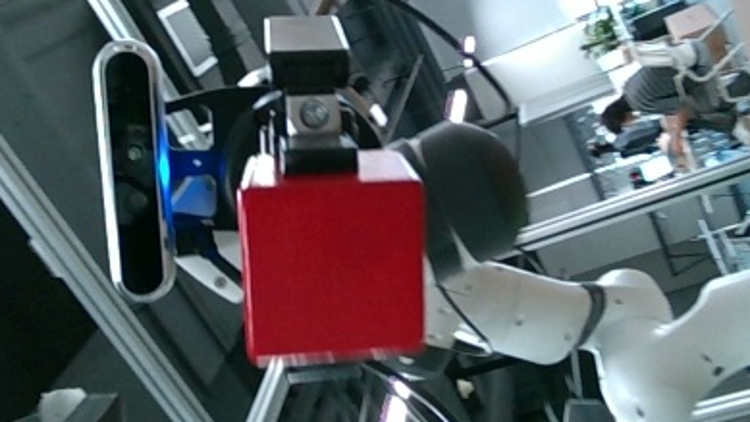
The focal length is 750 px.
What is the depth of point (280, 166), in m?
0.211
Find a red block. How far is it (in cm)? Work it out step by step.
Pixel: (330, 239)
Opposite edges: (329, 174), (339, 358)
Size in pixels = √((339 − 329)² + (358 − 174)²) = 184 px
True size ≈ 5.0 cm
Distance = focal length × true size ÷ size in pixels = 750 × 5.0 ÷ 184 = 20.4 cm
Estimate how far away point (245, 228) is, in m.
0.195
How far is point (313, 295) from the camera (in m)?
0.198
